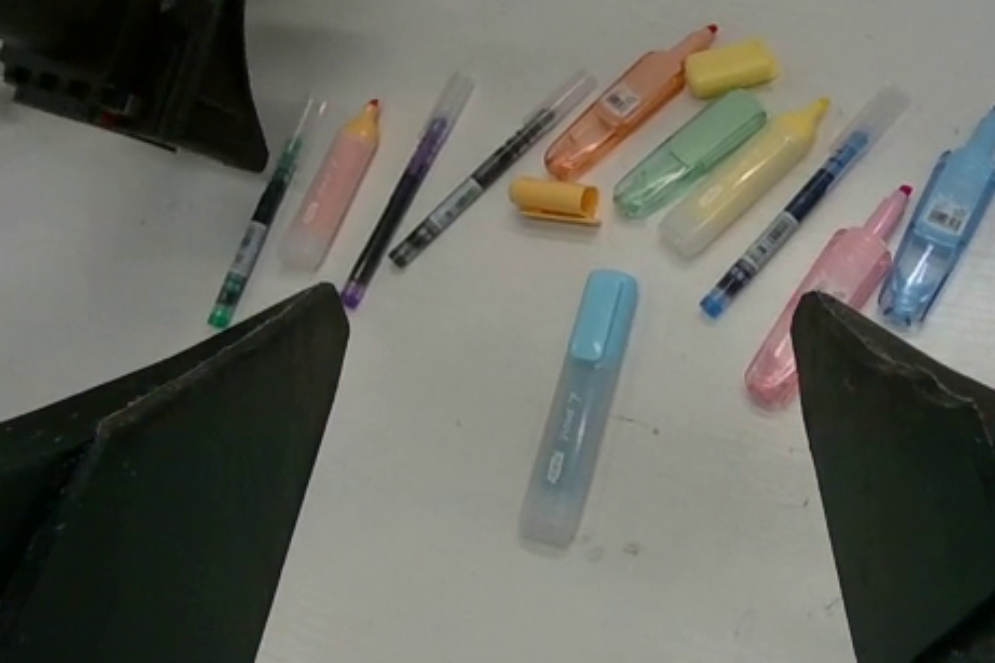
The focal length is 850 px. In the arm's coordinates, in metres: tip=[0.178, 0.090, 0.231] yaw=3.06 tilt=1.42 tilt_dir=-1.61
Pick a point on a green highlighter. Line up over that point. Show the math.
Green highlighter: at (734, 117)
Where the gripper would land: (724, 527)
Gap right in the image ≈ 0.019 m
Gap up in the image ≈ 0.185 m
Image right, in the arm's axes = (cos(yaw), sin(yaw)) = (cos(3.06), sin(3.06)) = (-0.997, 0.082)
Image up, in the arm's axes = (-sin(yaw), cos(yaw)) = (-0.082, -0.997)
Move = gap right · image right + gap up · image up = 0.019 · (-0.997, 0.082) + 0.185 · (-0.082, -0.997) = (-0.034, -0.183) m
New position = tip + move = (0.178, 0.090) + (-0.034, -0.183) = (0.144, -0.093) m
Distance to move = √((-0.034)² + (-0.183)²) = 0.186 m
Lined up to begin with (within 0.02 m)? 0.186 ≥ 0.02, so no
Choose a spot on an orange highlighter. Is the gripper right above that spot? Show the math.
Orange highlighter: at (652, 83)
Where the gripper would land: (724, 527)
Gap right in the image ≈ -0.020 m
Gap up in the image ≈ 0.213 m
Image right, in the arm's axes = (cos(yaw), sin(yaw)) = (cos(3.06), sin(3.06)) = (-0.997, 0.082)
Image up, in the arm's axes = (-sin(yaw), cos(yaw)) = (-0.082, -0.997)
Move = gap right · image right + gap up · image up = -0.020 · (-0.997, 0.082) + 0.213 · (-0.082, -0.997) = (0.002, -0.214) m
New position = tip + move = (0.178, 0.090) + (0.002, -0.214) = (0.180, -0.124) m
Distance to move = √(0.002² + (-0.214)²) = 0.214 m
Lined up (within 0.02 m)? 0.214 ≥ 0.02, so no
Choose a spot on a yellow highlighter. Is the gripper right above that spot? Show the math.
Yellow highlighter: at (767, 158)
Where the gripper would land: (724, 527)
Gap right in the image ≈ 0.032 m
Gap up in the image ≈ 0.160 m
Image right, in the arm's axes = (cos(yaw), sin(yaw)) = (cos(3.06), sin(3.06)) = (-0.997, 0.082)
Image up, in the arm's axes = (-sin(yaw), cos(yaw)) = (-0.082, -0.997)
Move = gap right · image right + gap up · image up = 0.032 · (-0.997, 0.082) + 0.160 · (-0.082, -0.997) = (-0.045, -0.157) m
New position = tip + move = (0.178, 0.090) + (-0.045, -0.157) = (0.133, -0.067) m
Distance to move = √((-0.045)² + (-0.157)²) = 0.163 m
Lined up (within 0.02 m)? 0.163 ≥ 0.02, so no
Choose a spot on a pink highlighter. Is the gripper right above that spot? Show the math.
Pink highlighter: at (849, 268)
Where the gripper would land: (724, 527)
Gap right in the image ≈ 0.061 m
Gap up in the image ≈ 0.099 m
Image right, in the arm's axes = (cos(yaw), sin(yaw)) = (cos(3.06), sin(3.06)) = (-0.997, 0.082)
Image up, in the arm's axes = (-sin(yaw), cos(yaw)) = (-0.082, -0.997)
Move = gap right · image right + gap up · image up = 0.061 · (-0.997, 0.082) + 0.099 · (-0.082, -0.997) = (-0.069, -0.094) m
New position = tip + move = (0.178, 0.090) + (-0.069, -0.094) = (0.109, -0.004) m
Distance to move = √((-0.069)² + (-0.094)²) = 0.117 m
Lined up (within 0.02 m)? 0.117 ≥ 0.02, so no
